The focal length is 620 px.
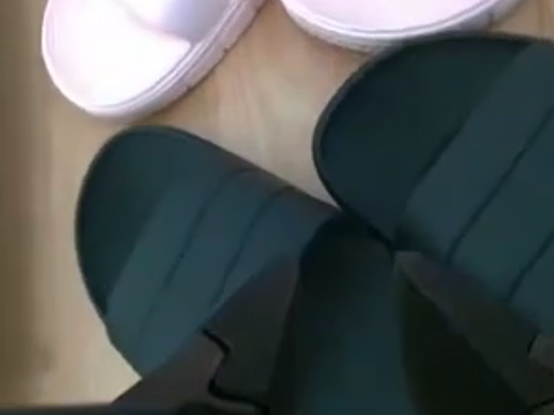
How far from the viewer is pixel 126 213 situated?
0.818 feet

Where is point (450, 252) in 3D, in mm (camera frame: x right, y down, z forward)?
(55, 14, 195)

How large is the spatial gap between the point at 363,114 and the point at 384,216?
4.1 cm

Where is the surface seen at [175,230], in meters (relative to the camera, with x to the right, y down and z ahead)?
(-0.037, 0.008, 0.224)

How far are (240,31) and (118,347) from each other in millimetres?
149

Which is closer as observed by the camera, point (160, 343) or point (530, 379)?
point (530, 379)

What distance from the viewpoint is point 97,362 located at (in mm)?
285

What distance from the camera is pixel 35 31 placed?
1.098ft

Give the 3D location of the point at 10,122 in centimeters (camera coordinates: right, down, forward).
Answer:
(-14.3, -4.6, 32.8)

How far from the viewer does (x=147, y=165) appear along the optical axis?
25.2 centimetres

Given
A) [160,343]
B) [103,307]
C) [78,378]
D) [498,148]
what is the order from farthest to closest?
1. [78,378]
2. [103,307]
3. [160,343]
4. [498,148]

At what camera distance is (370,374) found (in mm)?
219

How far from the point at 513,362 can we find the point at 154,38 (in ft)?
0.791

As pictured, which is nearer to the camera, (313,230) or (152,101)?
(313,230)

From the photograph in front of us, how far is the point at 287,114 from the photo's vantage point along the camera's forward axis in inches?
10.79

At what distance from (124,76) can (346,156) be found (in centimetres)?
11.2

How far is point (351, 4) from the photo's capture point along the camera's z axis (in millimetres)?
247

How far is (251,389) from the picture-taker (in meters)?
0.062

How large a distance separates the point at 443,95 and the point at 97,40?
159 millimetres

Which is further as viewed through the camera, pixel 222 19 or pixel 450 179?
pixel 222 19

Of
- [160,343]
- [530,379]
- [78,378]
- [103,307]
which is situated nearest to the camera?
[530,379]

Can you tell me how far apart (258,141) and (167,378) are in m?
0.217

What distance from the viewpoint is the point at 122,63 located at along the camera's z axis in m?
0.278
